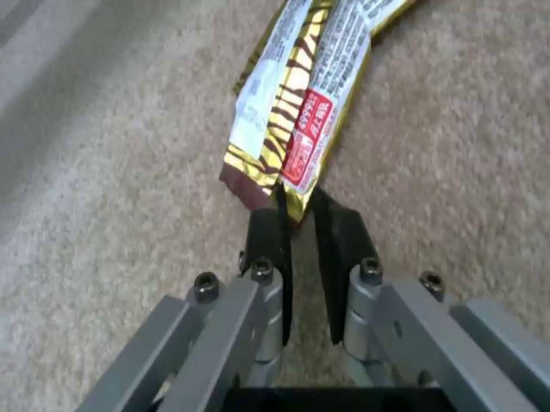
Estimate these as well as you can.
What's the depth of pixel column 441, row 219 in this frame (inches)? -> 4.4 inches
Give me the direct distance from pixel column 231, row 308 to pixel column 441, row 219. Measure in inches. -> 3.5 inches
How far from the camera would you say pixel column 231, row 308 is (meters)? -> 0.069 meters
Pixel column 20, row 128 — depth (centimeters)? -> 23.2 centimeters
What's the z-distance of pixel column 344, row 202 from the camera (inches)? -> 5.0 inches
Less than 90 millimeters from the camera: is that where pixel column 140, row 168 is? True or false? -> false
